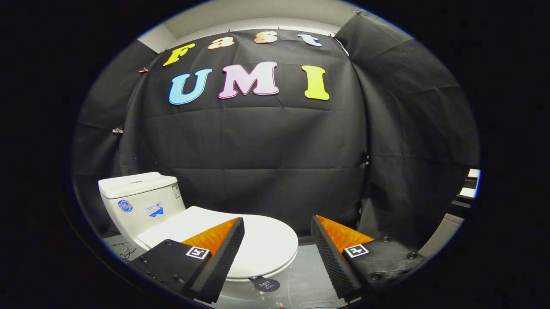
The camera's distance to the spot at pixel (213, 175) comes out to 0.68 meters.
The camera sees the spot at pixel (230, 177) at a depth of 0.69 meters.
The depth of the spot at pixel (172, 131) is 0.65 meters.
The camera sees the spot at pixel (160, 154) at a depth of 0.64 meters.
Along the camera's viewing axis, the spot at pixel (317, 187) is 0.74 meters out.
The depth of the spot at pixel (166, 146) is 0.64 meters.
